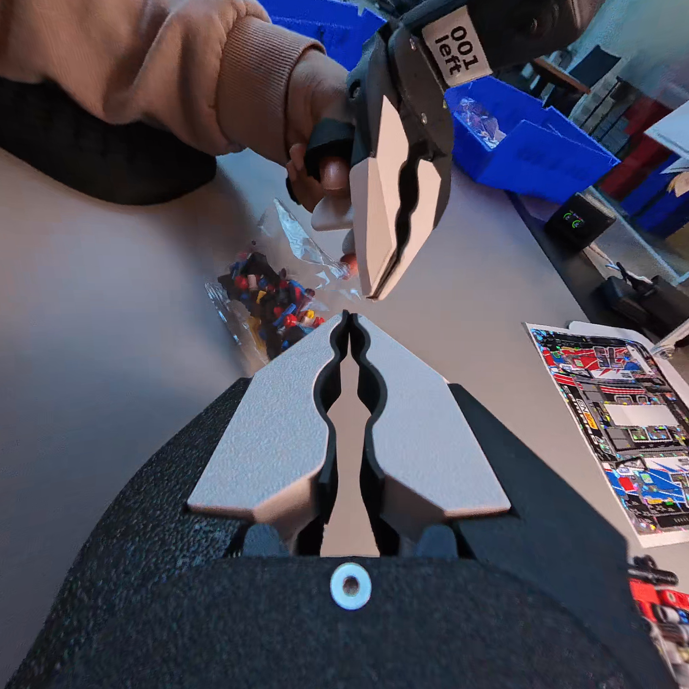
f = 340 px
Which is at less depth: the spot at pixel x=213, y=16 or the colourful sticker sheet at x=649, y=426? the spot at pixel x=213, y=16
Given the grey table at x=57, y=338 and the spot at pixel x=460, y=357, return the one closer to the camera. the grey table at x=57, y=338
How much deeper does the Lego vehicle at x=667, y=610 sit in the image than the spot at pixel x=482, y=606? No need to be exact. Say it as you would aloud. thirteen centimetres
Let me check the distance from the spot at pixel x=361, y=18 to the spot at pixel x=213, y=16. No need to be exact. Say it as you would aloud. forty-three centimetres
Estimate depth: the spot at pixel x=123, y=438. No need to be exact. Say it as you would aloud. sixteen centimetres
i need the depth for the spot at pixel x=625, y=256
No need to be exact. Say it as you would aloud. two hundred ninety-nine centimetres
